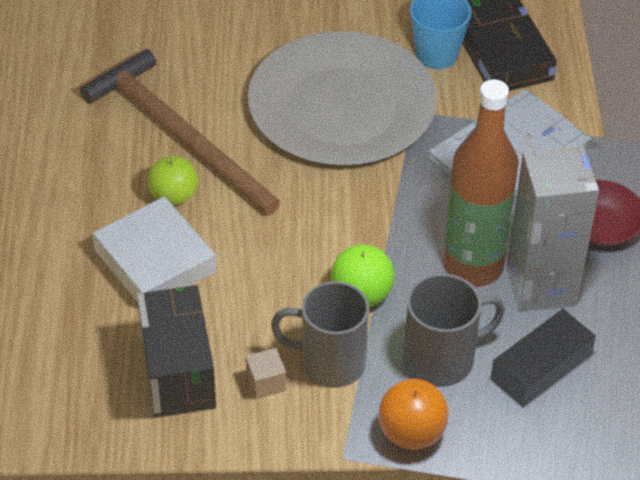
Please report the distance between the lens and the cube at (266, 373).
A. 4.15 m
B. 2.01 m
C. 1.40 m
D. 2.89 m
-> B
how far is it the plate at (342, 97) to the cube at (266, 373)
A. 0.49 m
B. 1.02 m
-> A
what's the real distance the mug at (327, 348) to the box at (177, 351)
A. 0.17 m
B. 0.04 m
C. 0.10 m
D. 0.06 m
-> A
